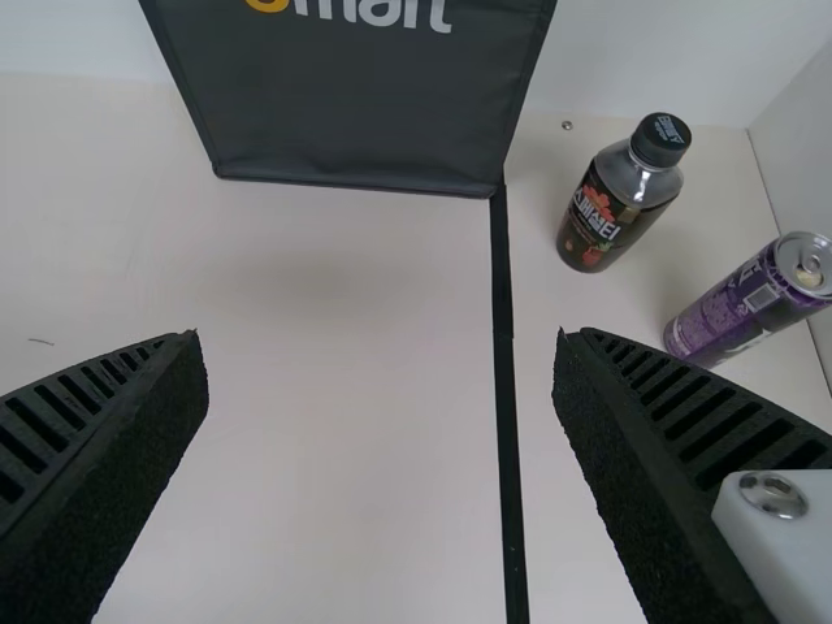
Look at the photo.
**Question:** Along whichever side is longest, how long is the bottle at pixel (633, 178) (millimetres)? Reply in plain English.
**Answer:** The longest side of the bottle at pixel (633, 178) is approximately 162 mm.

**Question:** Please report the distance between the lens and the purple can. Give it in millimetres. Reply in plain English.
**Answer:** In this image, the depth of the purple can is roughly 350 mm.

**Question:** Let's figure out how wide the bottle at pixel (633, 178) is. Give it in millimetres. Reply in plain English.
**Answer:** The true width of the bottle at pixel (633, 178) is 70 mm.

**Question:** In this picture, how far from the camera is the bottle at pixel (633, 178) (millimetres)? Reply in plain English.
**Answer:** In camera coordinates, the bottle at pixel (633, 178) has a depth of 401 mm.

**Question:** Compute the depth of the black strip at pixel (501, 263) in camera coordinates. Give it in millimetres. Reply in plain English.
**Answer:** Relative to the camera, the black strip at pixel (501, 263) sits at a depth of 510 mm.

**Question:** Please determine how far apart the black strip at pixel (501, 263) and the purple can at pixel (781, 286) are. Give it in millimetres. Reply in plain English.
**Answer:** The actual distance between the black strip at pixel (501, 263) and the purple can at pixel (781, 286) is close to 235 mm.

